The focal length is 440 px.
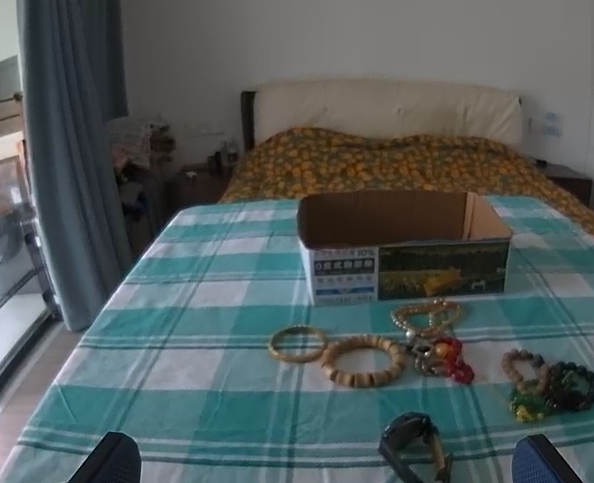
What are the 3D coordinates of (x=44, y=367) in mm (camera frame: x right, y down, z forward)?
(-1156, 522, 1723)

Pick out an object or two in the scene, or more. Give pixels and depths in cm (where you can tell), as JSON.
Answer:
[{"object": "thin gold bangle", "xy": [297, 344]}, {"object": "gold bead strand", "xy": [427, 315]}, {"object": "wooden bead bracelet", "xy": [362, 360]}, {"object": "open cardboard box", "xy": [404, 249], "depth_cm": 54.8}, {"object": "black watch", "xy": [416, 454], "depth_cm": 33.2}, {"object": "teal checked cloth", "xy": [213, 411], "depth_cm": 40.2}]

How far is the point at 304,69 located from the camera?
2631mm

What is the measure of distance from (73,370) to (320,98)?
2342 millimetres

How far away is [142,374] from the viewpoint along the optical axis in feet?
1.511

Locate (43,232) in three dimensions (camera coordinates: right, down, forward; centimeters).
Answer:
(-113.6, -7.8, 177.1)

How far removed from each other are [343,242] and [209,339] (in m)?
0.322

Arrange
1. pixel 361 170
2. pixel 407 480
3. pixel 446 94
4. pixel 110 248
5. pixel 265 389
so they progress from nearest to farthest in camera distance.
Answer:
pixel 407 480 < pixel 265 389 < pixel 110 248 < pixel 361 170 < pixel 446 94

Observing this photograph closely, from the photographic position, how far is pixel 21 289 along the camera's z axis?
203.0 cm

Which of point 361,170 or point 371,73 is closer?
point 361,170

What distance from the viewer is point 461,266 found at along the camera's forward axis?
1.834 feet

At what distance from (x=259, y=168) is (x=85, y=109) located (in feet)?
3.207

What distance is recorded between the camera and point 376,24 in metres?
2.507

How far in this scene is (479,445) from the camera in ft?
1.090

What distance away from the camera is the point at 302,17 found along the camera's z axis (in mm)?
2512

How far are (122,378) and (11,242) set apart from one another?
223.4 centimetres

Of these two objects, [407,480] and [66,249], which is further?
[66,249]

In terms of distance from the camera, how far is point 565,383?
0.370 metres
